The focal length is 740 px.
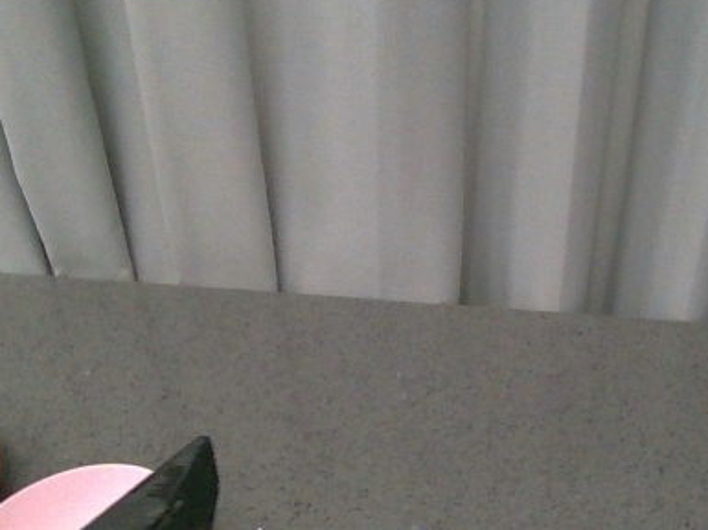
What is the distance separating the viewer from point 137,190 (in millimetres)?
705

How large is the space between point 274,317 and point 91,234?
0.196 meters

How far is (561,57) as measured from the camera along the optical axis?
0.565m

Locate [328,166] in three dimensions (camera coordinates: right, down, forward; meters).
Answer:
(-0.021, -0.086, 0.652)

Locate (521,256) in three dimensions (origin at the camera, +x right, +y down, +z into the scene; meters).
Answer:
(0.155, -0.008, 0.667)

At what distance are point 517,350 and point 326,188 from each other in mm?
221

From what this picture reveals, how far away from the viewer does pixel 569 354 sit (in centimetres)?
60.2

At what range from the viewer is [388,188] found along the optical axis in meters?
0.646

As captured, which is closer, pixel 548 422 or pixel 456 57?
pixel 548 422

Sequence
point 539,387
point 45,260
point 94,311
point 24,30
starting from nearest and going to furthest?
point 539,387
point 24,30
point 94,311
point 45,260

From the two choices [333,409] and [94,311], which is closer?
[333,409]

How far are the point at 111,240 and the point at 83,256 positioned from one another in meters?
0.035

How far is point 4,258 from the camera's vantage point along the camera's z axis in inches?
29.83

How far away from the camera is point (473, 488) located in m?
0.477

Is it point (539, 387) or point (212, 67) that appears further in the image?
point (212, 67)

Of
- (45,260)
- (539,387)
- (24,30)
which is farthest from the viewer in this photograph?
(45,260)

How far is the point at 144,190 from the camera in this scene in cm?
70.0

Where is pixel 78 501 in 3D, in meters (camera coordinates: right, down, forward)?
(-0.163, 0.141, 0.446)

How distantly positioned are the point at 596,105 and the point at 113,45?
404 millimetres

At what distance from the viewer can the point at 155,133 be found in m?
0.645

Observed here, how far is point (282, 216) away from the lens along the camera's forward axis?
69.4 centimetres

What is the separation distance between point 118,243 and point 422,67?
0.344 m

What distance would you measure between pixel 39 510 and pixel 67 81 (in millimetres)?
363
